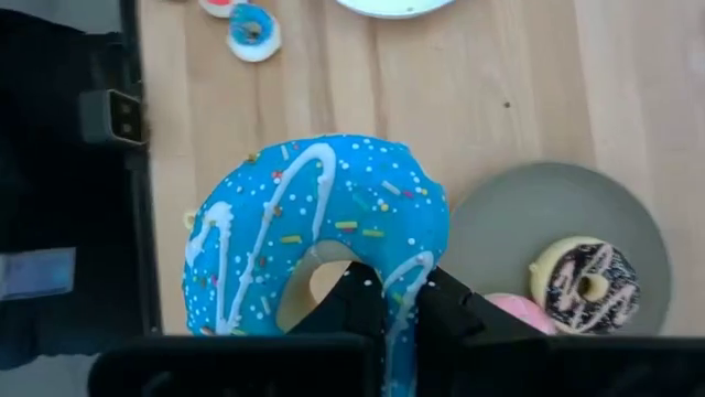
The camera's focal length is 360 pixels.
A hand sweeping in sideways from the right side of the frame would come level with which one first, the large blue donut at column 320, row 238 or the sprinkled dark brown donut at column 583, row 283? Answer: the sprinkled dark brown donut
To make the large blue donut at column 320, row 238 as far from the camera as the sprinkled dark brown donut at column 583, row 283, which way would the large blue donut at column 320, row 238 need to move, away from the camera or toward the camera? Answer: away from the camera
To get the sprinkled dark brown donut at column 583, row 283 sharp after focusing on the large blue donut at column 320, row 238, would the focus have to move farther out? Answer: yes
Reading this image like a line of Arabic text, which would you reach first, the large blue donut at column 320, row 238 or the sprinkled dark brown donut at column 583, row 283? Answer: the sprinkled dark brown donut
